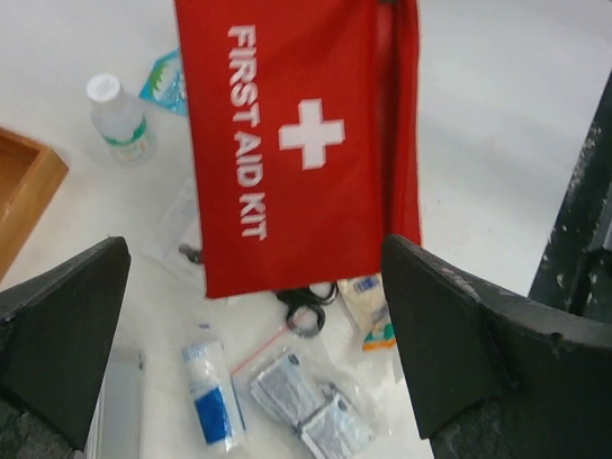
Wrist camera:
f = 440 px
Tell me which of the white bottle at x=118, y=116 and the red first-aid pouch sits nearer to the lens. The red first-aid pouch
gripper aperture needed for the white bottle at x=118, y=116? Approx. 1.7 inches
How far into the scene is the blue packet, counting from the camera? Approx. 18.2 inches
